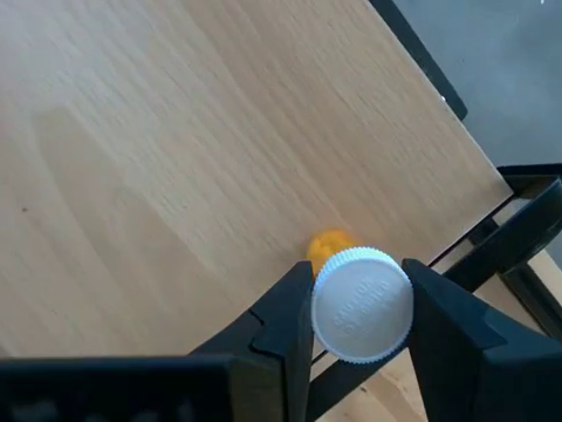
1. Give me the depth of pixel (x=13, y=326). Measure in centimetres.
The estimated depth of pixel (x=13, y=326) from the camera is 15.9 centimetres.
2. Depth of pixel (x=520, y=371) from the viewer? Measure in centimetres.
Pixel (x=520, y=371) lies at roughly 4.7 centimetres from the camera.
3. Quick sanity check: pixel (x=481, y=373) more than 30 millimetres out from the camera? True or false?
true
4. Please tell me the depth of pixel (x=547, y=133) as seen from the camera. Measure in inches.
Relative to the camera, pixel (x=547, y=133) sits at a depth of 41.9 inches.
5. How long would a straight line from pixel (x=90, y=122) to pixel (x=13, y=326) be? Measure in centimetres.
Between pixel (x=90, y=122) and pixel (x=13, y=326), the distance is 8.5 centimetres.
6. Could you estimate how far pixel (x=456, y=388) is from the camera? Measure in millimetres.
The estimated depth of pixel (x=456, y=388) from the camera is 66 millimetres.
